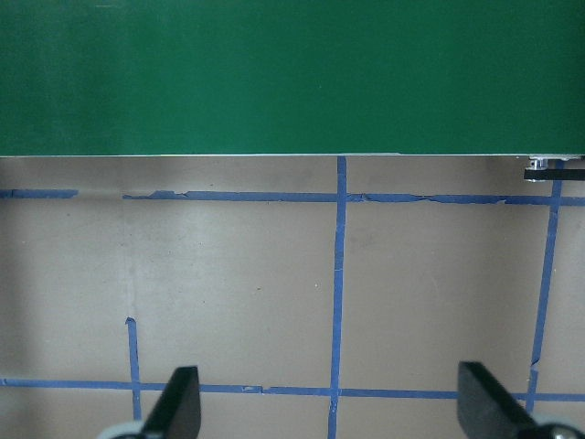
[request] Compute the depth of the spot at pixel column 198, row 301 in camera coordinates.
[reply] From where the picture was taken, the spot at pixel column 198, row 301 is about 20.0 in away.
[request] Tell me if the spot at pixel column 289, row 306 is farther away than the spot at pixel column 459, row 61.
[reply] yes
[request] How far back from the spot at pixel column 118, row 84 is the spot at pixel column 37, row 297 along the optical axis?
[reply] From the camera, the spot at pixel column 37, row 297 is more distant than the spot at pixel column 118, row 84 by 4.6 in.
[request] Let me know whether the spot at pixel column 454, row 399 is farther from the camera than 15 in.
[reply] yes
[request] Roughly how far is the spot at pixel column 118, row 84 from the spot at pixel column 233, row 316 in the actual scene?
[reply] The distance from the spot at pixel column 118, row 84 to the spot at pixel column 233, row 316 is 11.1 in.
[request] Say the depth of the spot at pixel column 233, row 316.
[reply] Judging by eye, the spot at pixel column 233, row 316 is 20.0 in from the camera.
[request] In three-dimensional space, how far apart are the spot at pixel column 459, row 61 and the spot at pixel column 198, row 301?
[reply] distance from the spot at pixel column 459, row 61 to the spot at pixel column 198, row 301 is roughly 14.8 in
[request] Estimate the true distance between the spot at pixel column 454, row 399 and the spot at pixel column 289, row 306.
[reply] The actual distance between the spot at pixel column 454, row 399 and the spot at pixel column 289, row 306 is close to 9.2 in.
